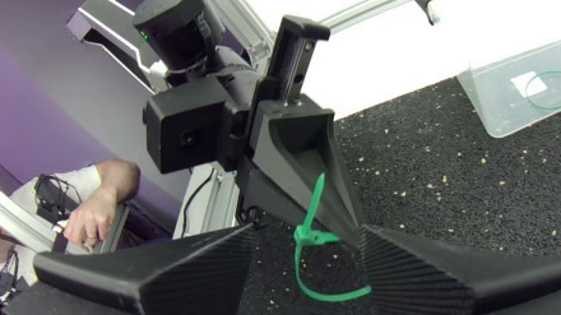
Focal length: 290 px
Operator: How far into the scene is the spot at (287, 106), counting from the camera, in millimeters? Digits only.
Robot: 163
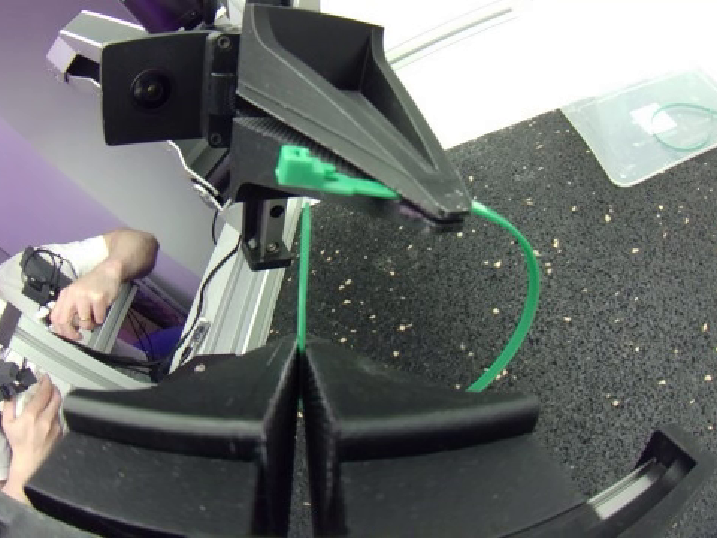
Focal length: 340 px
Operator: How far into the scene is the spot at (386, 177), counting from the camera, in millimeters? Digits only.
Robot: 66
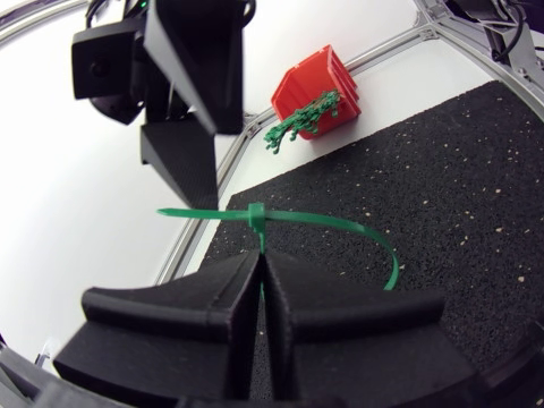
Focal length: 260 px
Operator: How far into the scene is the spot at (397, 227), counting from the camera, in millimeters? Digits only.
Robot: 250
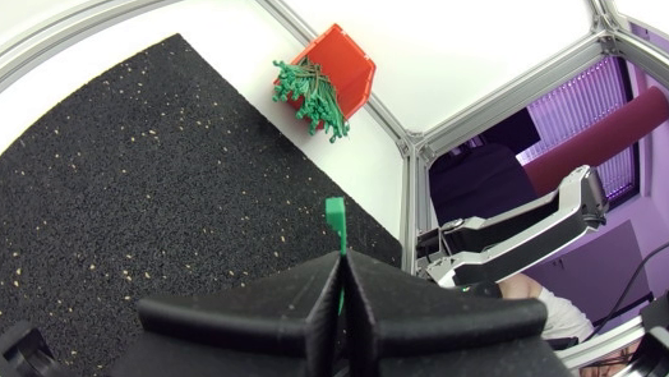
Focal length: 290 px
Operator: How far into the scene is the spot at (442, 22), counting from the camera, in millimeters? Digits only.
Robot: 618
